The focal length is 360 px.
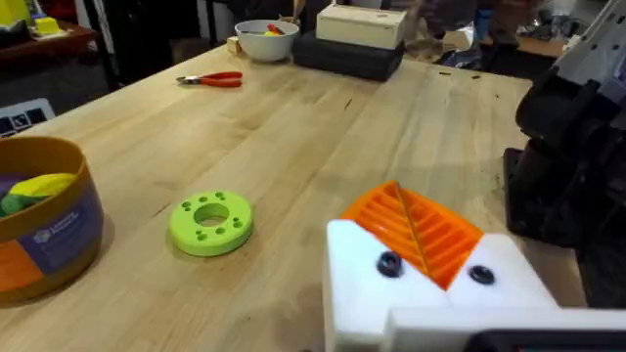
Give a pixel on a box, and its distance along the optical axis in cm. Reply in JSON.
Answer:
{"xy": [362, 24], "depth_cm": 77.0}

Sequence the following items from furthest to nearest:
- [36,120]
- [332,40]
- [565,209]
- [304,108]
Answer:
[36,120], [332,40], [304,108], [565,209]

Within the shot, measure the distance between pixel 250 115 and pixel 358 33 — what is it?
0.337m

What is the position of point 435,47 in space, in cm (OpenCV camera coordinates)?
(49.9, -52.5, 141.5)

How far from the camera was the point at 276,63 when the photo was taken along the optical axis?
0.858 meters

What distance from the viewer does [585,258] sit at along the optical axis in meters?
0.381

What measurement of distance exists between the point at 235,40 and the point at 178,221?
2.074 feet

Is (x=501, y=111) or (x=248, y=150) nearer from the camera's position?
(x=248, y=150)

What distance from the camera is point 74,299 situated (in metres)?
0.317

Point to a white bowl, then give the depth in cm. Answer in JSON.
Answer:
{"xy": [266, 40], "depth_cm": 79.1}

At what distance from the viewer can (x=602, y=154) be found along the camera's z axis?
35.5 cm

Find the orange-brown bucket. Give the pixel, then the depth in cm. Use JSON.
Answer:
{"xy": [39, 235], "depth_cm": 28.1}

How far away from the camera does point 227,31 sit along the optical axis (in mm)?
2573

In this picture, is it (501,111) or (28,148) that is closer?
(28,148)

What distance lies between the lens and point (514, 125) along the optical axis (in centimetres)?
64.0

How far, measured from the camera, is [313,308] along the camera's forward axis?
0.321 m

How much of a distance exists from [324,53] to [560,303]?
2.117 ft

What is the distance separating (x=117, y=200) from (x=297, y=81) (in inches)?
18.26

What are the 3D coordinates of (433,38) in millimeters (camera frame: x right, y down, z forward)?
(505, -576, 1454)

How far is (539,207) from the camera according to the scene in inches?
16.78
